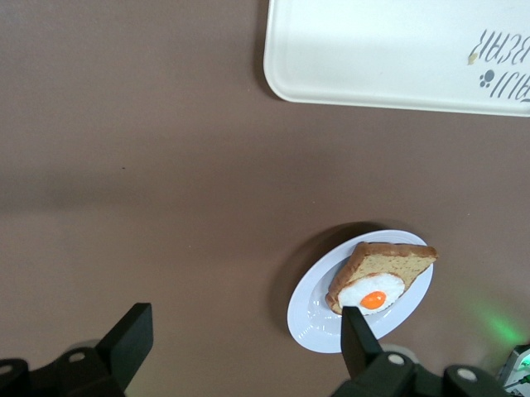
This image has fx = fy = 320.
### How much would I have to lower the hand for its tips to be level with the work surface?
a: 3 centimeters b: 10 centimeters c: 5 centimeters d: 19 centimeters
d

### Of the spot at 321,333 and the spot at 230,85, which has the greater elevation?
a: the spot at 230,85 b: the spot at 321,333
b

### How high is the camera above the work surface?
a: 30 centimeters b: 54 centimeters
a

